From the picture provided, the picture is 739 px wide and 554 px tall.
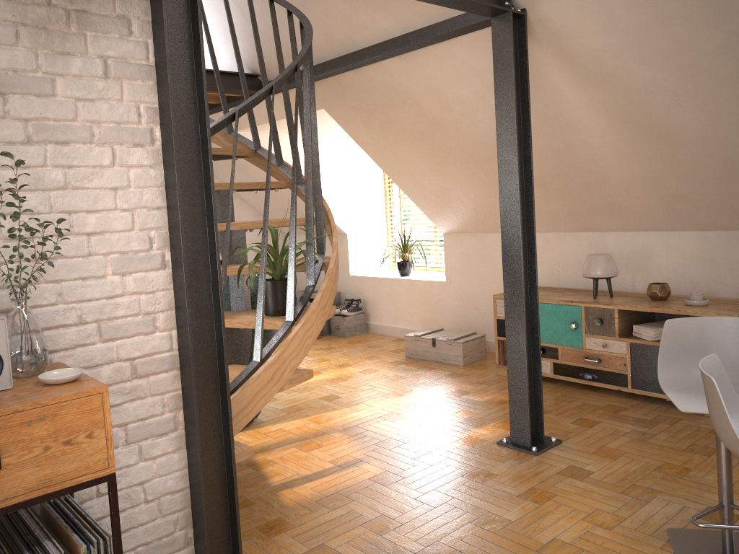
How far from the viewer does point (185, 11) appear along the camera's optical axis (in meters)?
2.21

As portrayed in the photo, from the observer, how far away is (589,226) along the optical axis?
193 inches

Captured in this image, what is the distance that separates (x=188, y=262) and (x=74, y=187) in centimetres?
44

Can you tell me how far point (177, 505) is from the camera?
2.26 m

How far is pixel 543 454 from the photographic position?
3.42m

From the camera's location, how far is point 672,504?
110 inches

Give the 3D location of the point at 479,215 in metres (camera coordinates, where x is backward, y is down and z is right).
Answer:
(-5.52, -0.30, 0.95)

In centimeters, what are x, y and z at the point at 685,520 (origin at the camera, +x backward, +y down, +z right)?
(-266, 113, 132)

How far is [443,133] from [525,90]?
1305 millimetres

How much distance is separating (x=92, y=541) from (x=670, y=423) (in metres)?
3.29

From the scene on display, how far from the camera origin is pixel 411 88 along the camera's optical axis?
4.44m

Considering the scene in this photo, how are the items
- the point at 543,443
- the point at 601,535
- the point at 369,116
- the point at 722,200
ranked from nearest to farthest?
the point at 601,535 < the point at 543,443 < the point at 722,200 < the point at 369,116

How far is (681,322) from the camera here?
2.54m

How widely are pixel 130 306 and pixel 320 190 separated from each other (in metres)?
1.36

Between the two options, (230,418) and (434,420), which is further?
(434,420)

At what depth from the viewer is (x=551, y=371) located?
465 cm

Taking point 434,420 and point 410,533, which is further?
point 434,420

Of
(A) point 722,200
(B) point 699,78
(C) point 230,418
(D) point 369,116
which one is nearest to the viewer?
(C) point 230,418

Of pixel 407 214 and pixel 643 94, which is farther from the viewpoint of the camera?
pixel 407 214

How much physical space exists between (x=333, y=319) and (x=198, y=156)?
482cm

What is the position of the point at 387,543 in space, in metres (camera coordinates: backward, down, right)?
(-2.62, 1.20, 0.07)

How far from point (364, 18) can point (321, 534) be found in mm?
2992

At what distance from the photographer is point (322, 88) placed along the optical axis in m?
4.93
